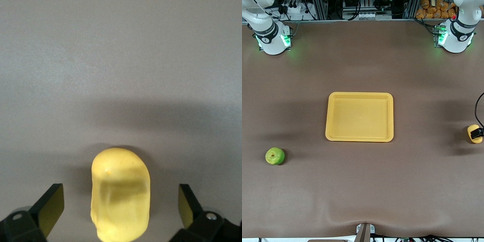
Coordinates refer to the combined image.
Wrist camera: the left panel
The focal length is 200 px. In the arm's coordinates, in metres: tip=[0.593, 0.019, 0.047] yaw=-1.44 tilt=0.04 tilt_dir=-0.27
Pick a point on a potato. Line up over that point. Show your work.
Potato: pixel (120, 194)
Spot straight below the gripper: (121, 197)
Error right in the image ≈ 0.001 m
Error up in the image ≈ 0.007 m
Image right, in the arm's axes = (cos(yaw), sin(yaw)) = (cos(-1.44), sin(-1.44)) = (0.130, -0.991)
Image up, in the arm's axes = (-sin(yaw), cos(yaw)) = (0.991, 0.130)
Move = error right × image right + error up × image up = 0.001 × (0.130, -0.991) + 0.007 × (0.991, 0.130) = (0.007, 0.000) m
New position = tip + move = (0.593, 0.019) + (0.007, 0.000) = (0.600, 0.019) m
Distance to move = √(0.007² + 0.000²) = 0.007 m
Lined up to begin with (within 0.02 m)? 0.007 < 0.02, so yes
